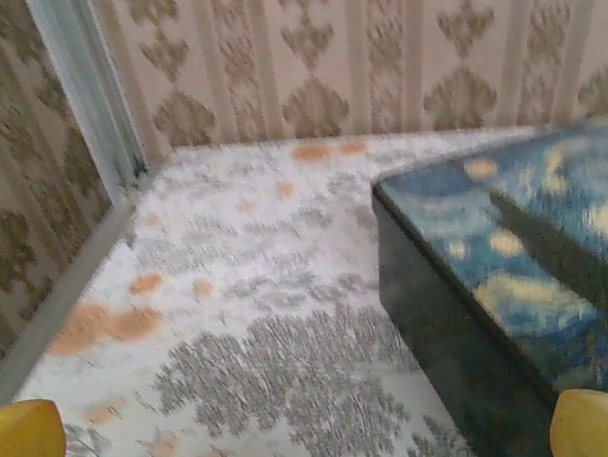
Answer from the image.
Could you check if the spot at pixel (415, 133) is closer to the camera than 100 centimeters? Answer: yep
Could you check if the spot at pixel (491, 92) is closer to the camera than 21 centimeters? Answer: nope
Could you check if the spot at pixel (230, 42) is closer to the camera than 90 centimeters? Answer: yep
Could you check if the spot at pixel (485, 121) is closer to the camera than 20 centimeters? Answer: nope
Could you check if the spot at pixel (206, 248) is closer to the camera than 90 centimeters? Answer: yep
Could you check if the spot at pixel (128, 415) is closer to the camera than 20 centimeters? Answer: nope
